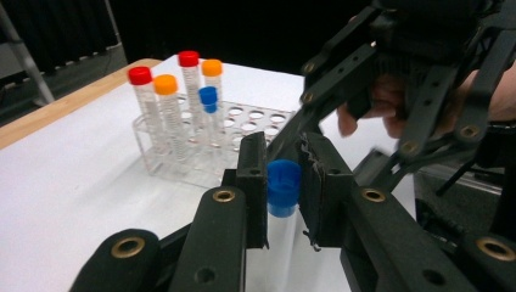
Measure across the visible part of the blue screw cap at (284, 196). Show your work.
Actual size ~ 2.2 cm
Edges: (284, 159), (284, 217)
Size in the image = 217 - 159 = 58 px
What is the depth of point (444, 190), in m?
1.068
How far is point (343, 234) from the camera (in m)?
0.079
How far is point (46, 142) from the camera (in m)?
0.357
